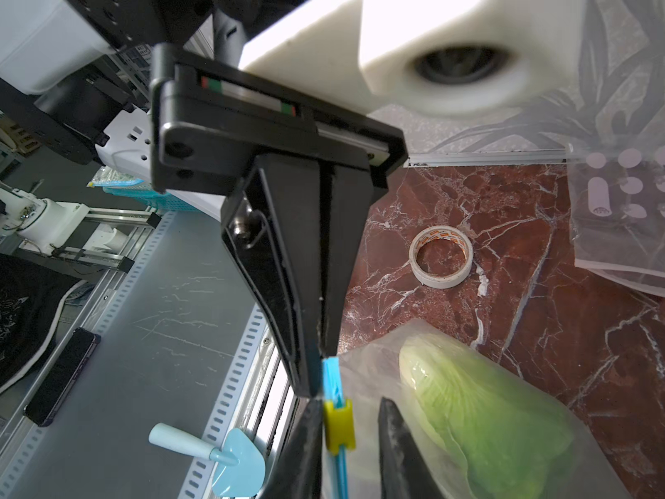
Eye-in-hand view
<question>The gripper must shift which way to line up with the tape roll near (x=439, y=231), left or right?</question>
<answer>right</answer>
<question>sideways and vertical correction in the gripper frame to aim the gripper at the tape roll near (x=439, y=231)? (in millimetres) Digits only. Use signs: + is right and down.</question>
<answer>(144, 88)</answer>
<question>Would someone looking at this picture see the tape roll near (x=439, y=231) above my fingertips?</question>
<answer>yes</answer>
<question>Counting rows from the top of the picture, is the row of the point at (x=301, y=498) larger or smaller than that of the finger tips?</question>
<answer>larger</answer>
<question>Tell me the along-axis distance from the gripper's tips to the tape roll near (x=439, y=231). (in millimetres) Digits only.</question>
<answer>359</answer>
